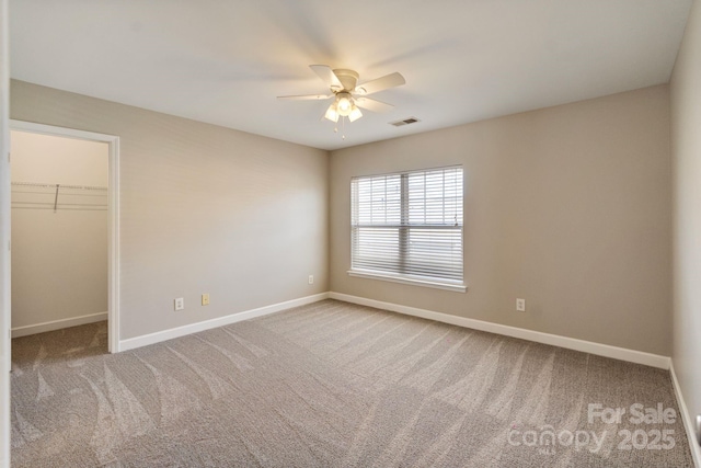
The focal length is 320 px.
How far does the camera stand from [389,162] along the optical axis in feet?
14.5

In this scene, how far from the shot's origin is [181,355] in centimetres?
298

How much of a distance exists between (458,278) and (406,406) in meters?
2.01

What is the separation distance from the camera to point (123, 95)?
2895 mm

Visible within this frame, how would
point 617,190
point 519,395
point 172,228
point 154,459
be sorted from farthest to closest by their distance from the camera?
point 172,228 > point 617,190 > point 519,395 > point 154,459

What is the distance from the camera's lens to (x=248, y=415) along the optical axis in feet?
6.78

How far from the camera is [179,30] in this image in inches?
75.7

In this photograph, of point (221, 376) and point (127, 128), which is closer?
point (221, 376)

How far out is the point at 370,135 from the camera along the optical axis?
4215mm

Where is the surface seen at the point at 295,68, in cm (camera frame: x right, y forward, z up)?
(-41, 237, 124)

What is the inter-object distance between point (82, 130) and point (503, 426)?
4.08 m

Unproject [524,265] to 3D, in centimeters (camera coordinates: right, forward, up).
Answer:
(183, 334, -33)

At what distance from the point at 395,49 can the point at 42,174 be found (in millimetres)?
4260

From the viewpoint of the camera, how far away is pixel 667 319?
262 centimetres

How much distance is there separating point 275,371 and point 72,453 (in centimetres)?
130

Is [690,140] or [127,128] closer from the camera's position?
[690,140]

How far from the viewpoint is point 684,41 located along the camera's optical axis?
6.41ft

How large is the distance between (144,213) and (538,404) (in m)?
3.82

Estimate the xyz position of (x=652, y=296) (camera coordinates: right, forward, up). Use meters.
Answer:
(2.55, 2.68, -0.53)

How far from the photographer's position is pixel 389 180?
4.50 m

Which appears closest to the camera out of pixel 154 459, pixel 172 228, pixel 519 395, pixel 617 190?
pixel 154 459

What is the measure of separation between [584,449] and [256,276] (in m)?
3.59

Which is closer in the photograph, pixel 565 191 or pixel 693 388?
pixel 693 388
